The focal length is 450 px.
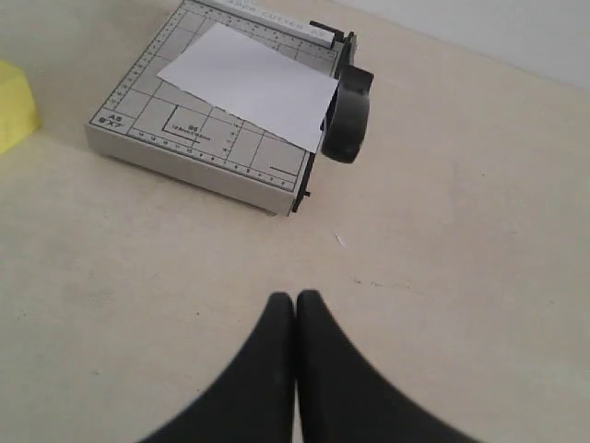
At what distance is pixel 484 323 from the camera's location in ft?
1.255

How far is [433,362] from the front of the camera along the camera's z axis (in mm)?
352

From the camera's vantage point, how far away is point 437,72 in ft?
1.922

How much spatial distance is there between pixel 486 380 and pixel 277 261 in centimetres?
18.6

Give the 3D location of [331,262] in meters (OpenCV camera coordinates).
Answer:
(0.032, 0.052, 0.384)

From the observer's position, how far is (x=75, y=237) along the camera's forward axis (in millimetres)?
347

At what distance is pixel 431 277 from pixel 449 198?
98mm

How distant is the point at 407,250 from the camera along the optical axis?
408 mm

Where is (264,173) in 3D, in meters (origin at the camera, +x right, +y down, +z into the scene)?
(-0.024, -0.023, 0.374)

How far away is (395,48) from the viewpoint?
1.961ft

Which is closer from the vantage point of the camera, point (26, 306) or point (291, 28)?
point (26, 306)

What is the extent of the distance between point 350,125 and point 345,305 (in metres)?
0.178

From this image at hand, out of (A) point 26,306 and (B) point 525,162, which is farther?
(B) point 525,162

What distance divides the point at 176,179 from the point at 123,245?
77 millimetres

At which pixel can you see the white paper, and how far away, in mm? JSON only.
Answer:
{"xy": [246, 84], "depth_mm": 433}

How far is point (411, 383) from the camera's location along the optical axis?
0.339 metres

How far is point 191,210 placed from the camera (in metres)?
0.383

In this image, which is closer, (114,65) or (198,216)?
(198,216)
